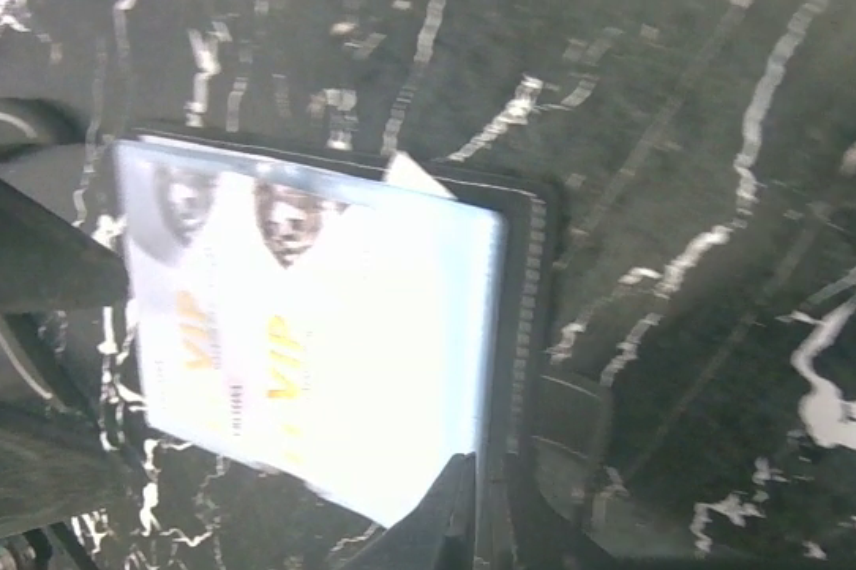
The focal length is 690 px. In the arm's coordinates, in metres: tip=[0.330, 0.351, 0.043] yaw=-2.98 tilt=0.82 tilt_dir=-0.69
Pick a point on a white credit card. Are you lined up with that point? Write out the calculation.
White credit card: at (315, 275)
Spot straight below the gripper: (535, 433)
Error right in the picture: about -0.061 m
Error up in the picture: about 0.035 m
Picture right, in the arm's axes = (cos(yaw), sin(yaw)) = (cos(-2.98), sin(-2.98)) = (-0.987, -0.161)
Picture up, in the arm's axes = (-sin(yaw), cos(yaw)) = (0.161, -0.987)
Move = error right * picture right + error up * picture up = -0.061 * (-0.987, -0.161) + 0.035 * (0.161, -0.987) = (0.066, -0.025) m
Goal = tip + move = (0.330, 0.351) + (0.066, -0.025) = (0.396, 0.326) m
Distance to move = sqrt(0.066^2 + (-0.025)^2) = 0.071 m
Lined up (within 0.02 m)? 0.071 >= 0.02, so no
